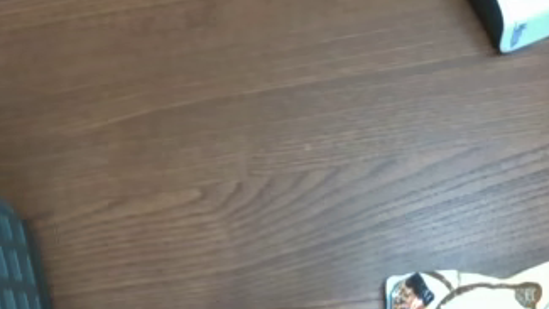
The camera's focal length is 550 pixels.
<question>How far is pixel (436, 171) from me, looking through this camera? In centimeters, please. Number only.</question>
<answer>50.3</answer>
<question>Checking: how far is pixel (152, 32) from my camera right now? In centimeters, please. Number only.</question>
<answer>59.5</answer>
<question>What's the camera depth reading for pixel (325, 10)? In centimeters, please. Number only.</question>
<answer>57.3</answer>
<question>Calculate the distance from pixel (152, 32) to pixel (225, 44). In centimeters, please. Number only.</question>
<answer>8.0</answer>
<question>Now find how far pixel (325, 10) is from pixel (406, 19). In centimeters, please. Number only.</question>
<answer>8.4</answer>
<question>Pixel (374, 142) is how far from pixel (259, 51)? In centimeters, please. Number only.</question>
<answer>15.3</answer>
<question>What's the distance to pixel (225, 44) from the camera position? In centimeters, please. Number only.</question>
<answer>57.8</answer>
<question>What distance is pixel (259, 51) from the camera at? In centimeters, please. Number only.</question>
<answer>57.0</answer>
